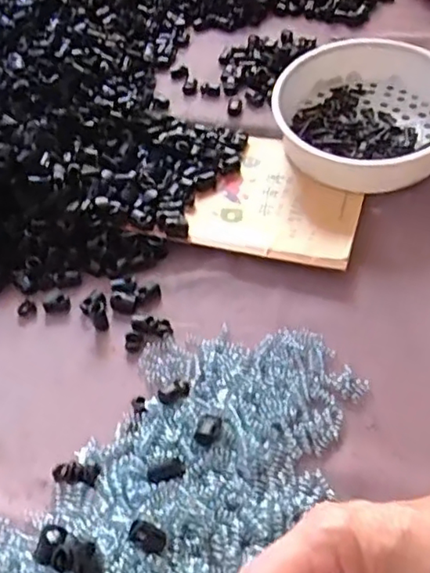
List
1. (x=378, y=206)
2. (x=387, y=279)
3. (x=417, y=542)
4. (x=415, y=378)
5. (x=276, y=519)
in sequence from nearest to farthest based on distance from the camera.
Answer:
(x=417, y=542) → (x=276, y=519) → (x=415, y=378) → (x=387, y=279) → (x=378, y=206)

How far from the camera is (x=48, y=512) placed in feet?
1.22

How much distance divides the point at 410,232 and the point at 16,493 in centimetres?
34.8

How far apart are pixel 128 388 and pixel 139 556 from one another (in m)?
0.12

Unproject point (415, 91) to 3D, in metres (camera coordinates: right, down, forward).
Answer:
(0.192, -0.187, 0.565)

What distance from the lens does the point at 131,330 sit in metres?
0.45

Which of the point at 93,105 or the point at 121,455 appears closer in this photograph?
the point at 121,455

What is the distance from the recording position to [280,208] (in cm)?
50.8

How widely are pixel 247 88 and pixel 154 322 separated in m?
0.28

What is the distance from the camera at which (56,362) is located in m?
0.45

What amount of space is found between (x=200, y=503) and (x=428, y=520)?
0.443 feet

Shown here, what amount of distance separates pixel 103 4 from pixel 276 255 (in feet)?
1.32

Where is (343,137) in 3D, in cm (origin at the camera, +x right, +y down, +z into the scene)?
(11.6, -13.5, 53.6)

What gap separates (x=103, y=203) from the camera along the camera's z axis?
1.636 ft

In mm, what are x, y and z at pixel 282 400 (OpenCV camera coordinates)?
(44, 74, 402)

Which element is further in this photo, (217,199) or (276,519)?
(217,199)

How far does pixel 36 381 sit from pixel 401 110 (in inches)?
15.75

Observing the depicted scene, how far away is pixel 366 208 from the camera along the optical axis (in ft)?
1.67

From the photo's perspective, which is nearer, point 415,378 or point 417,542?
point 417,542

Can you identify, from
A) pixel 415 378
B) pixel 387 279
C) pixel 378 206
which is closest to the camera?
pixel 415 378

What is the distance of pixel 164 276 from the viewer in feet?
1.58

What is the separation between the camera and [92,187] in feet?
1.66

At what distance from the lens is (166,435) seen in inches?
15.28
